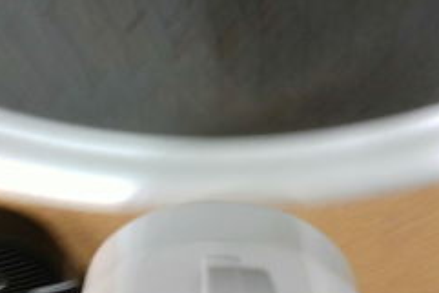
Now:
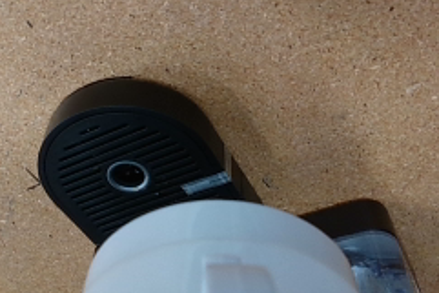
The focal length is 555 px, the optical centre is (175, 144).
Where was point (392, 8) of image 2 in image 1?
hidden
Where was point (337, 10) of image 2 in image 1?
hidden
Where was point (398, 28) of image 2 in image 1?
hidden
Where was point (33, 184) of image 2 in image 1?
out of view
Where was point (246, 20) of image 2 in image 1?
hidden
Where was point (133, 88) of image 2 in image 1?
out of view
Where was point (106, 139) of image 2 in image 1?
out of view
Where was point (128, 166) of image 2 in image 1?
out of view
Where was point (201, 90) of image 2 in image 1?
[51, 214]
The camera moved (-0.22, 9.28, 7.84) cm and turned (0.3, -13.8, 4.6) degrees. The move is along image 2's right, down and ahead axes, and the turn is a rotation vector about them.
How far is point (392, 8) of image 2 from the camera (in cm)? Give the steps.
Match in image 1: hidden, so can't triangulate
Depth by eye ≈ 31.0 cm
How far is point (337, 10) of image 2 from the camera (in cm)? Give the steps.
Match in image 1: hidden, so can't triangulate
Depth by eye ≈ 31.2 cm
